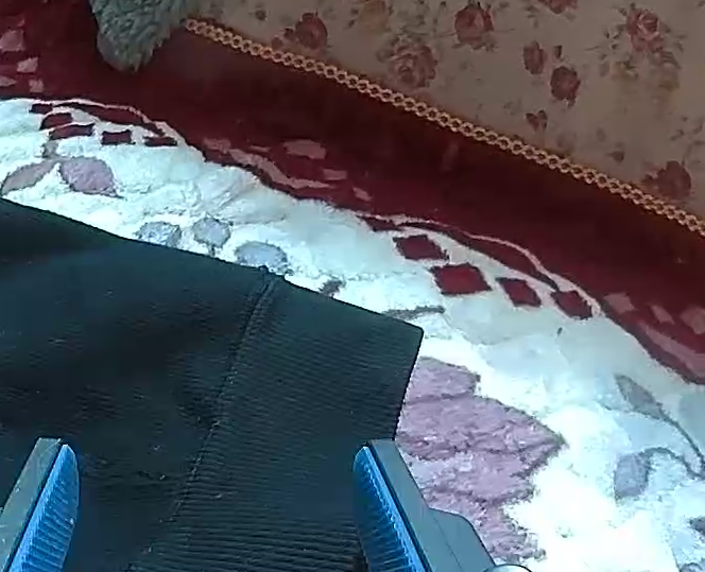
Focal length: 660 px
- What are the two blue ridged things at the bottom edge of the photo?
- They are the padded fingers of the gripper.
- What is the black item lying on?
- A patterned floral rug
- The point at 508,318 is how far from the point located at 10,343? In inches, please. Answer in JSON.
- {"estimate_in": 8.8}
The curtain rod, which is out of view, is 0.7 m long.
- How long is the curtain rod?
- 0.7 m
- Depth of the point located at 10,343 from the viewer? In inches, please. Answer in JSON.
- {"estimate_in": 7.2}
- depth from camera for the point at 166,358
In inches, please. Answer in JSON.
- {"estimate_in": 7.3}
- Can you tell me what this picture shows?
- A gripper with two blue-padded fingers is over a black ribbed piece of fabric lying on a red and white floral rug, beside a rose-patterned fabric surface edged with gold braid.
